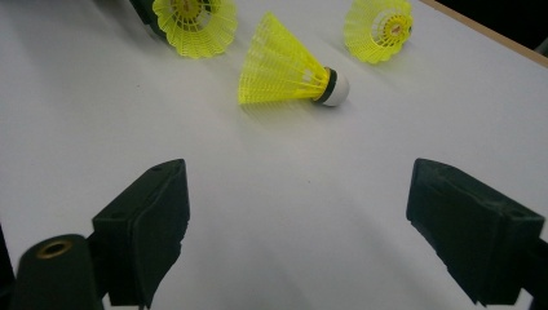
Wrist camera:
Find the distance between the spot at x=75, y=40 and the camera. Answer in centimeters. Round it. Answer in JSON. -> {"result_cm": 23}
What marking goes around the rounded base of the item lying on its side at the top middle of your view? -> A black band
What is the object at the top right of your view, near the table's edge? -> A yellow shuttlecock
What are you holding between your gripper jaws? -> Nothing, the jaws are open and empty
Need depth of the spot at x=496, y=185 from the camera. Answer in centimeters. Round it. Answer in JSON. -> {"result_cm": 20}
